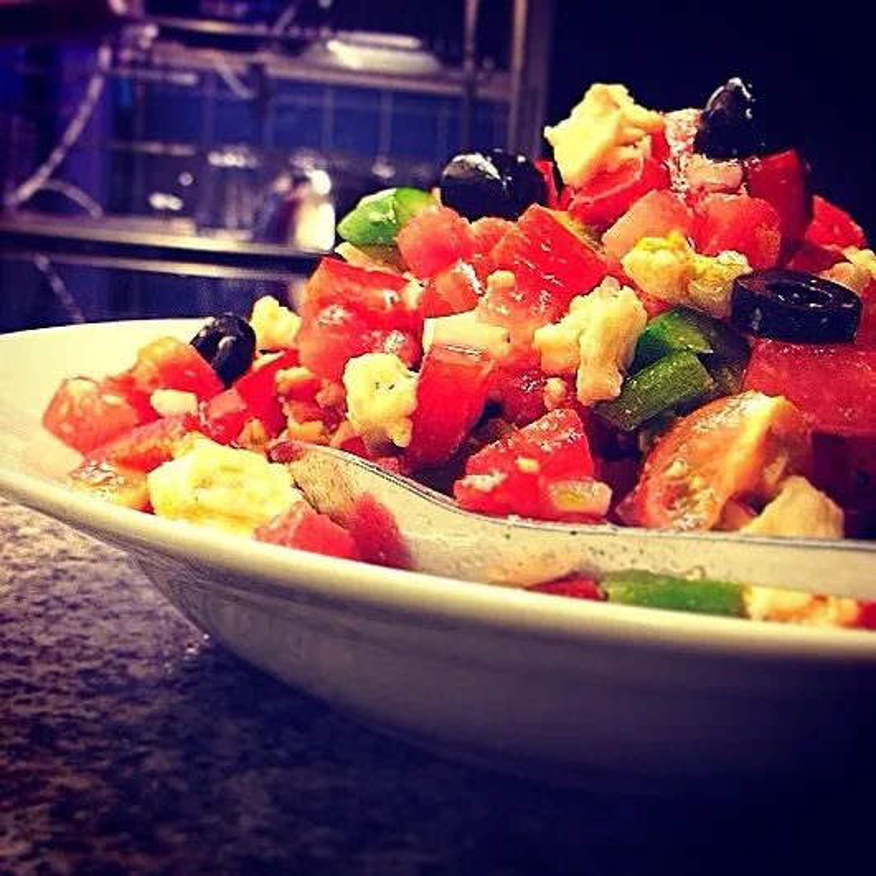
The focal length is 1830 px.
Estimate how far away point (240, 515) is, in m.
0.26
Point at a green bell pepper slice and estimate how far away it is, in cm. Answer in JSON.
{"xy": [675, 593], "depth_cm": 20.8}
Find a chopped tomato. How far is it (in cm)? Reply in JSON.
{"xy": [718, 462], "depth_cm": 23.9}
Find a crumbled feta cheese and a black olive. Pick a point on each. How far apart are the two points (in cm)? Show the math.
Crumbled feta cheese: at (221, 487), depth ≈ 26.6 cm
Black olive: at (794, 307), depth ≈ 25.4 cm
Difference across the image ≈ 8.5 cm
Depth difference = 26.6 - 25.4 = 1.2 cm
Straight-line distance = √(difference across the image² + depth difference²) = √(8.5² + 1.2²) = 8.6 cm
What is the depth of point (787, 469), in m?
0.24
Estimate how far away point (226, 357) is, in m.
0.32
